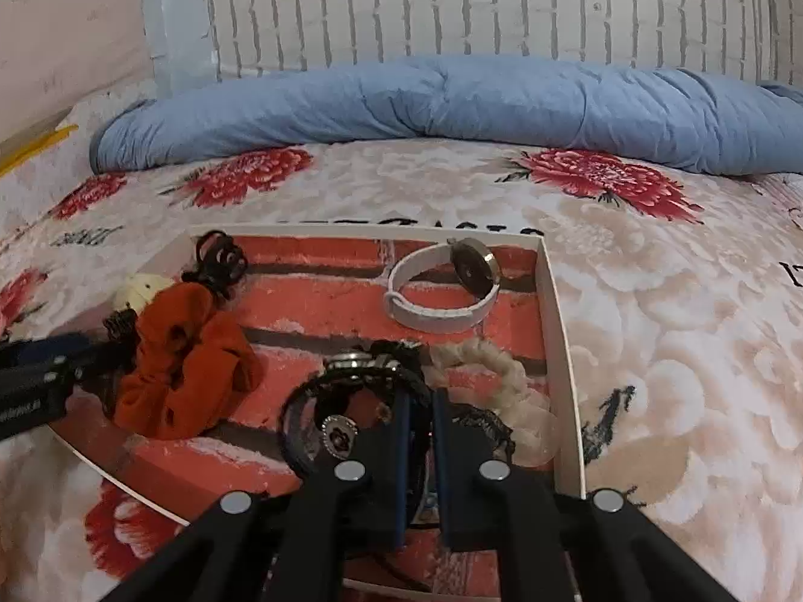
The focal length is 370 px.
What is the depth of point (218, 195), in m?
0.473
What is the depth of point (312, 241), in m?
0.300
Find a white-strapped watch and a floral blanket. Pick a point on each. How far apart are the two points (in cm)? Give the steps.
White-strapped watch: pixel (476, 269), depth ≈ 24.1 cm
Floral blanket: pixel (734, 348), depth ≈ 19.0 cm
Gap in the image plane ≈ 19.5 cm
Depth gap = 24.1 − 19.0 = 5.1 cm
Distance = √(gap in the image plane² + depth gap²) = √(19.5² + 5.1²) = 20.2 cm
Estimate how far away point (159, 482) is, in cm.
14.4
